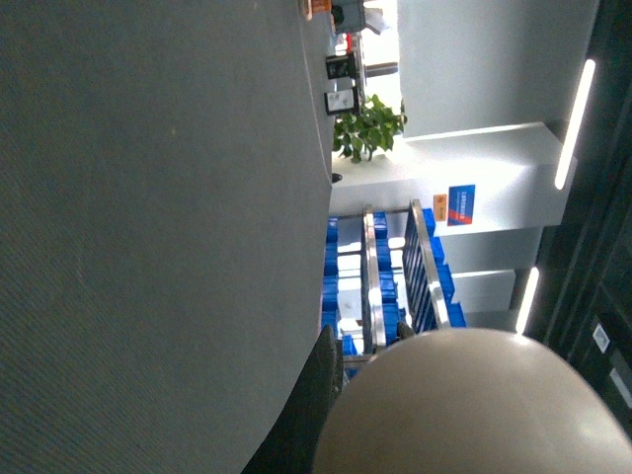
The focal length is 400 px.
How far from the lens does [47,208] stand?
192 mm

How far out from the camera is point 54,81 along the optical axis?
0.660ft

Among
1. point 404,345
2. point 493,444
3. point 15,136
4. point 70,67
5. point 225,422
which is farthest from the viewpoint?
point 225,422

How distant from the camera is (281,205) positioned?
70.3 cm

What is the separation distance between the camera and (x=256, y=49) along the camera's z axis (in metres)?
0.604

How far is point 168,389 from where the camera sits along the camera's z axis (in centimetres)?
28.8

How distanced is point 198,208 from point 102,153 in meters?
0.134

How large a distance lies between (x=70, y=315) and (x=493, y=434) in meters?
0.209

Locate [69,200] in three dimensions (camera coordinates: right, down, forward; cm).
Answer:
(-13.3, -2.3, 20.5)

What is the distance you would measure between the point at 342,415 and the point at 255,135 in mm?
539

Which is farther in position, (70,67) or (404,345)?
(70,67)

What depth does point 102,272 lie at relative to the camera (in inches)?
8.88

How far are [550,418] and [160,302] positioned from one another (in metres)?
0.268

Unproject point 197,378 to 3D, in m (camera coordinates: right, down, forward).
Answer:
(-0.108, 0.114, 0.334)

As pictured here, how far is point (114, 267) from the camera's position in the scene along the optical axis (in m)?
0.236

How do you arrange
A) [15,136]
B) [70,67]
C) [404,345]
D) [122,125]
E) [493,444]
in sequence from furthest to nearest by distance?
[122,125] → [70,67] → [15,136] → [404,345] → [493,444]

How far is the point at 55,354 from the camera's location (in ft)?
0.627

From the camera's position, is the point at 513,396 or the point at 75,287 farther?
the point at 75,287

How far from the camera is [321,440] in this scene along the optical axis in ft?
0.254

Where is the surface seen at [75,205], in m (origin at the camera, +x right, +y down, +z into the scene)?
(-0.132, -0.021, 0.209)

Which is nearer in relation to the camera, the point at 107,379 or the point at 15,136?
the point at 15,136

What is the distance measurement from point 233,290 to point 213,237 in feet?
0.240

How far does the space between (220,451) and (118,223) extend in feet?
0.808
